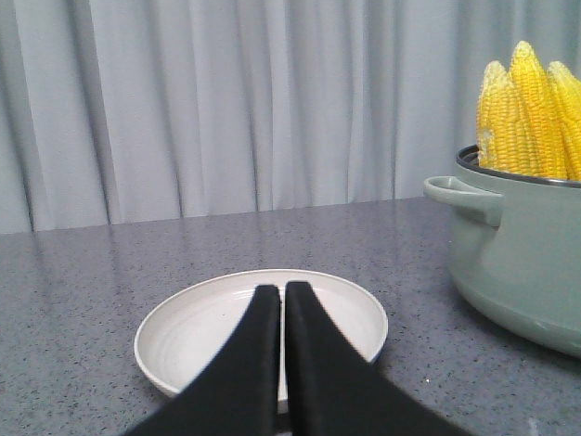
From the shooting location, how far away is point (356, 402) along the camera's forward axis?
69 millimetres

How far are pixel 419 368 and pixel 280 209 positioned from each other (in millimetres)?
468

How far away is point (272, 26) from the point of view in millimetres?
695

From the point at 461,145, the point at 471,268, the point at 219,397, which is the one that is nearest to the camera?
the point at 219,397

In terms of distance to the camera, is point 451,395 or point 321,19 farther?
point 321,19

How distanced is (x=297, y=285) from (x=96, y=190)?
0.71 meters

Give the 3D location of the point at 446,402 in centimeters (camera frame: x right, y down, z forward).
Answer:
(10.1, 11.9, 31.0)

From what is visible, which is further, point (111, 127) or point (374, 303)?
point (111, 127)

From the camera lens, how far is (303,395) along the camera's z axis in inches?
2.96

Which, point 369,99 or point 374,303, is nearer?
point 374,303

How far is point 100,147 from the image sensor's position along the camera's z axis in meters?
0.74

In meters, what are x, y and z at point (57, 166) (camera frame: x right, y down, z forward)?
(-0.370, -0.082, 0.725)

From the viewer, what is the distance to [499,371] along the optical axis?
0.34 meters

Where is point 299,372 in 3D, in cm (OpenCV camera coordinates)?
(0.1, 2.7, 8.1)

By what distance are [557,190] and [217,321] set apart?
0.28 meters

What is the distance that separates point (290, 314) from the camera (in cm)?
10.0

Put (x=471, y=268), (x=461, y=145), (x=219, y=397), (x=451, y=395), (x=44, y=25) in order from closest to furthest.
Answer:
(x=219, y=397) < (x=451, y=395) < (x=471, y=268) < (x=44, y=25) < (x=461, y=145)

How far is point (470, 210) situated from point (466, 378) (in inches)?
4.81

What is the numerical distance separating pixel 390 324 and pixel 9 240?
60.9cm

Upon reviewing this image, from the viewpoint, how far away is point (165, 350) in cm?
36.1

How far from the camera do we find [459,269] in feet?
1.28

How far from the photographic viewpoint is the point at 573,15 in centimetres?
75.7

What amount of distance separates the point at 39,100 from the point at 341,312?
577 mm
